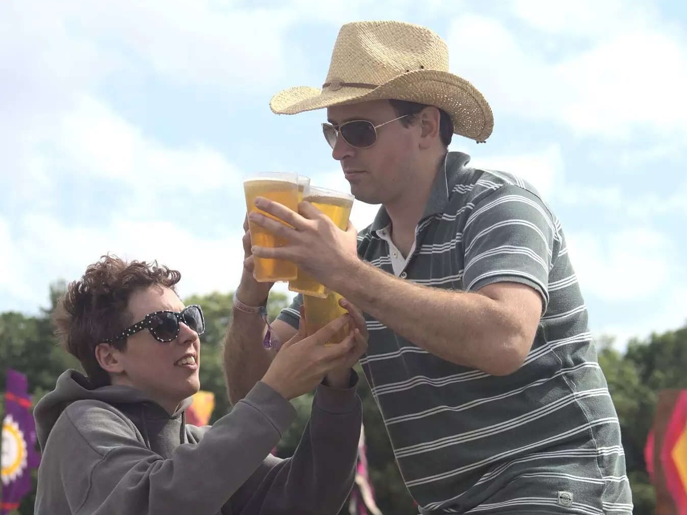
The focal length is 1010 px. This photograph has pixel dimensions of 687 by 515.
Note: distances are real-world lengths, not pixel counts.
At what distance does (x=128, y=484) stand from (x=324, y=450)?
106cm

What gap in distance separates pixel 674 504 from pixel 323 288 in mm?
20348

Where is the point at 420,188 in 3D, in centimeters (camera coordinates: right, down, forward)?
(33, -29, 431)

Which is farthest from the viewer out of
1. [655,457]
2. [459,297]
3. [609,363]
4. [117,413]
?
[609,363]

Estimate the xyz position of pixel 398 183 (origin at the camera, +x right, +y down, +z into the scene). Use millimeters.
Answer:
(233, -315, 4289)

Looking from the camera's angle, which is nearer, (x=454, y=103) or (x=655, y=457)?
(x=454, y=103)

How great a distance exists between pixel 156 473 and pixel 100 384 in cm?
93

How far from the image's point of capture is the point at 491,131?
472 cm

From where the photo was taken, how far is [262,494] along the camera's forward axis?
4472 mm

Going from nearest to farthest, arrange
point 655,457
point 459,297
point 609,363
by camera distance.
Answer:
point 459,297 → point 655,457 → point 609,363

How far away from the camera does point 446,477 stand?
3927 mm

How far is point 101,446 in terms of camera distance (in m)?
3.69

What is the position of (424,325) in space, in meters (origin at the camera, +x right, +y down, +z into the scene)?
(0.27, 0.22, 3.34)

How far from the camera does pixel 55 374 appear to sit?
54065 millimetres

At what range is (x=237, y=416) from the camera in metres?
3.56

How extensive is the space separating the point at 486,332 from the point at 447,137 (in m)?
1.50

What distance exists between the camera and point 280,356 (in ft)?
12.2

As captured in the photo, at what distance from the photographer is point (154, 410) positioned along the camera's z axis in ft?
13.6

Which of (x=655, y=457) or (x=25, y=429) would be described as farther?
(x=25, y=429)

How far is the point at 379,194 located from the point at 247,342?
975mm

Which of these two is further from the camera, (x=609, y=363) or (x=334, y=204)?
(x=609, y=363)

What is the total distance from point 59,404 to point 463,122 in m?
2.16

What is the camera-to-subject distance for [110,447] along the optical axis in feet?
12.1
